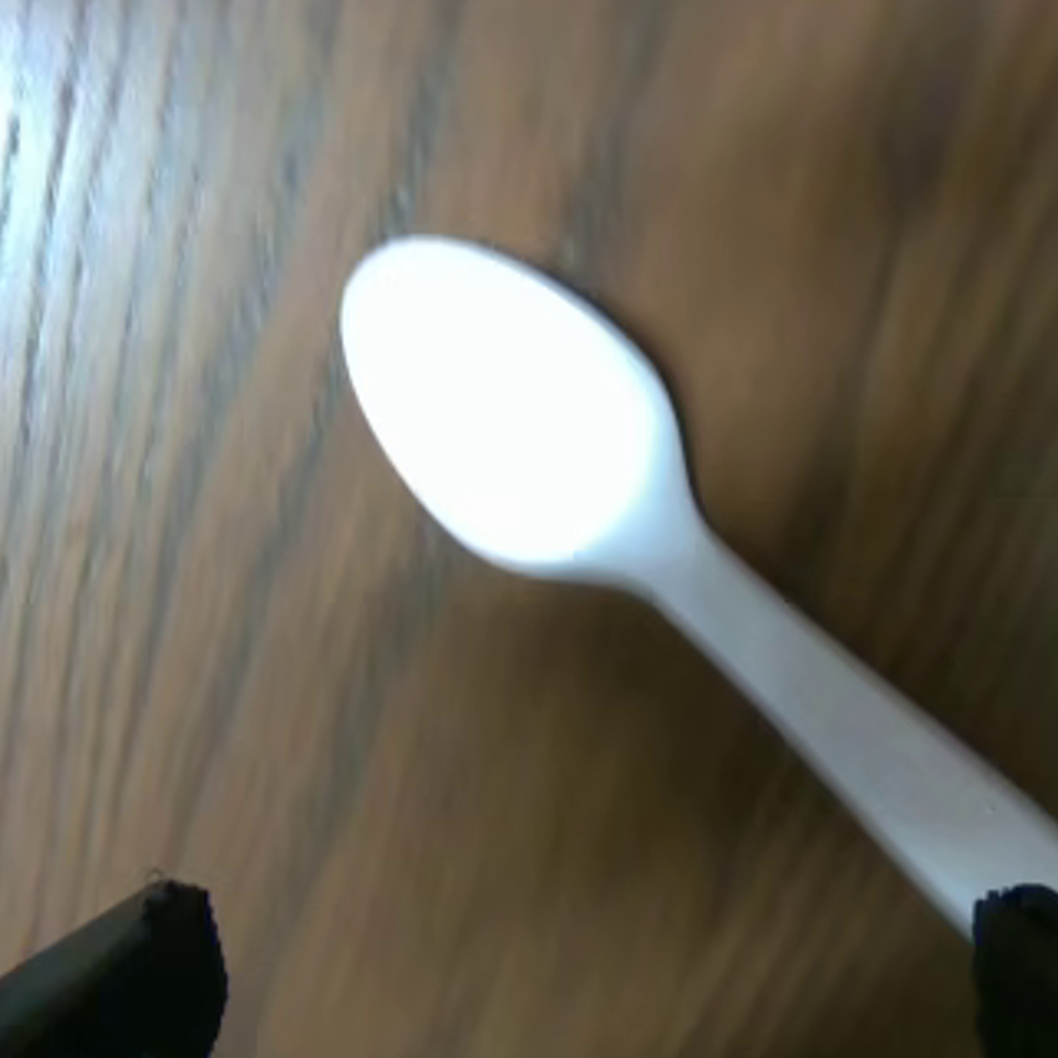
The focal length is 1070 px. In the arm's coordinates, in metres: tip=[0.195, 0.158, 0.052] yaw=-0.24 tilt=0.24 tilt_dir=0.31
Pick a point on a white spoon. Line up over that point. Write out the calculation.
White spoon: pixel (512, 393)
Where the gripper would land: (482, 649)
Gap right in the image ≈ 0.004 m
Gap up in the image ≈ 0.037 m
Image right, in the arm's axes = (cos(yaw), sin(yaw)) = (cos(-0.24), sin(-0.24)) = (0.971, -0.238)
Image up, in the arm's axes = (-sin(yaw), cos(yaw)) = (0.238, 0.971)
Move = gap right × image right + gap up × image up = 0.004 × (0.971, -0.238) + 0.037 × (0.238, 0.971) = (0.013, 0.035) m
Target = tip + move = (0.195, 0.158) + (0.013, 0.035) = (0.208, 0.193) m
Length of the move = √(0.013² + 0.035²) = 0.037 m
Lined up before moving (within 0.02 m)? 0.037 ≥ 0.02, so no
